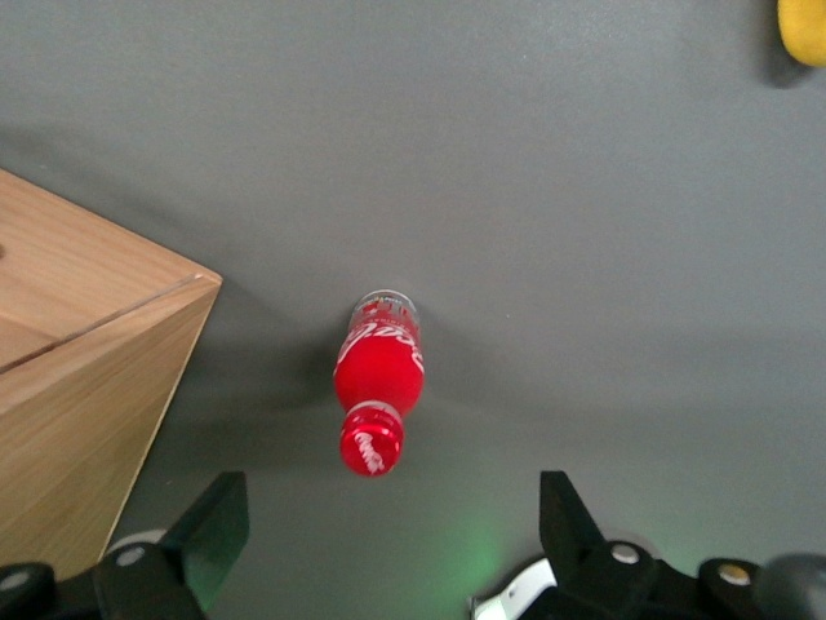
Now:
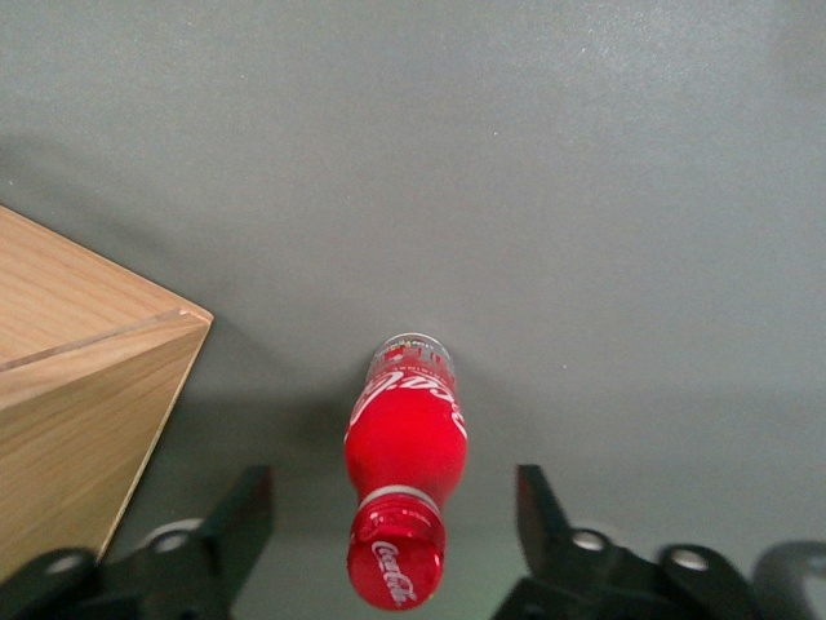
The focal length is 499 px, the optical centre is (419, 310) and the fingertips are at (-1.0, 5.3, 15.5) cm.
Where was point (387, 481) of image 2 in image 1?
[365, 398]
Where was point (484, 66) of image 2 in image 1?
[442, 69]
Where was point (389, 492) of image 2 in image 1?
[366, 405]
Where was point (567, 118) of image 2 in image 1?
[510, 113]
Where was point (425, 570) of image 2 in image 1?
[389, 450]
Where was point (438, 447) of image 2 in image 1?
[401, 377]
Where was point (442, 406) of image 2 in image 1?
[404, 349]
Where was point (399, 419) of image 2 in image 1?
[373, 359]
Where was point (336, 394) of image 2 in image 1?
[325, 339]
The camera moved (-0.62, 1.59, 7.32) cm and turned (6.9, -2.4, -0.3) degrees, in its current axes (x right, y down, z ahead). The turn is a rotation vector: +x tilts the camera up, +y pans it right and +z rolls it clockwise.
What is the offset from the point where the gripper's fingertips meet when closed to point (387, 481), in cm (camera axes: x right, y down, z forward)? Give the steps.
Match in image 1: (365, 398)
Lens distortion: small, but there's too little parallax to triangulate reliably
Depth ≈ 16.6 cm
Right of the camera = (x - centre x) * depth / focal length = (387 - 419) * 16.6 / 499 = -1.1 cm
Down from the camera = (y - centre y) * depth / focal length = (481 - 310) * 16.6 / 499 = 5.7 cm
From the fingertips = (right, down, depth) - fingertips = (-1.1, 5.7, 16.6) - (-1.0, 5.3, 15.5) = (-0.1, 0.4, 1.1) cm
Would closing now pinch that exact spot? maybe
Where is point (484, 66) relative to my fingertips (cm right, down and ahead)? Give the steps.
Match in image 1: (442, 69)
Lens distortion: small
Without the rotation = (442, 69) rotated by (-6.9, 2.4, 0.3) degrees = (462, 139)
Disparity in y = 139 - 66 = 73 px
Pixels from centre = 139 - 310 = -171 px
Depth = (focal length * move down - pixels from centre * move ahead) / disparity = (499 * 1.59 - (-171) * 7.32) / 73 = (793.41 - (-1251.72)) / 73 = 2045.13 / 73 = 28.0 cm
Right of the camera ≈ 3.7 cm
Down from the camera ≈ -13.8 cm
From the fingertips = (right, down, depth) - fingertips = (3.7, -13.8, 28.0) - (-1.0, 5.3, 15.5) = (4.7, -19.1, 12.5) cm
Would closing now pinch that exact spot? no
